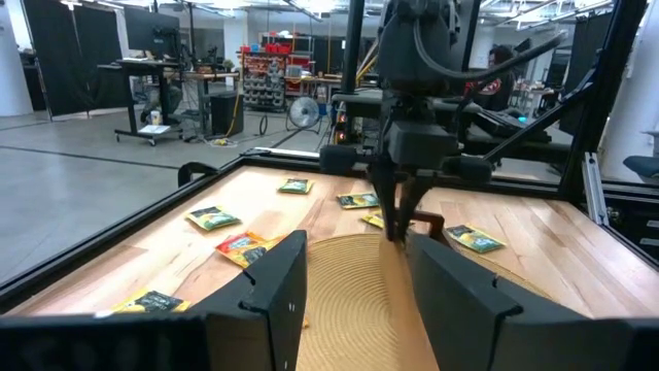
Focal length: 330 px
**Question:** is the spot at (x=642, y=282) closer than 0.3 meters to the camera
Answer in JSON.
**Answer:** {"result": false}

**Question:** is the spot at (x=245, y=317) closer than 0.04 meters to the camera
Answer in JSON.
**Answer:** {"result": false}

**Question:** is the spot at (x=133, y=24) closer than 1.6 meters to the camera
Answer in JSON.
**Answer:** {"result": false}

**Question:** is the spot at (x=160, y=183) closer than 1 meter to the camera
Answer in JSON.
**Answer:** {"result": false}

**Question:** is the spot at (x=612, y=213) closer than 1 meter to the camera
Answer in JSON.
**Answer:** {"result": true}

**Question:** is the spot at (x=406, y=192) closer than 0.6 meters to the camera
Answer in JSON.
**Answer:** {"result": true}

